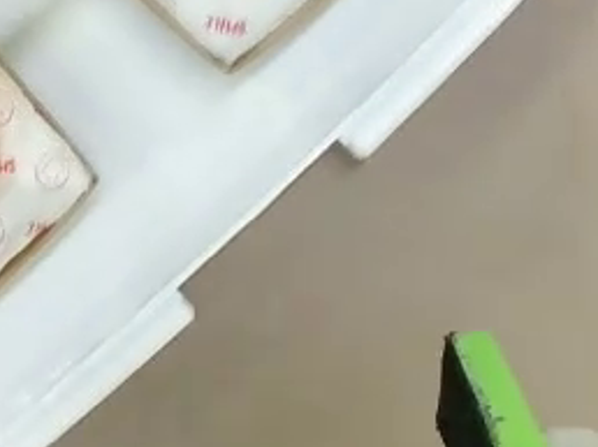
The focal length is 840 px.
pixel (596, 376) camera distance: 0.393 m
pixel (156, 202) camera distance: 0.383 m
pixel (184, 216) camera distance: 0.382 m
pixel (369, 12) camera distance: 0.386 m
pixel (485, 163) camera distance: 0.394 m
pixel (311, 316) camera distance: 0.392 m
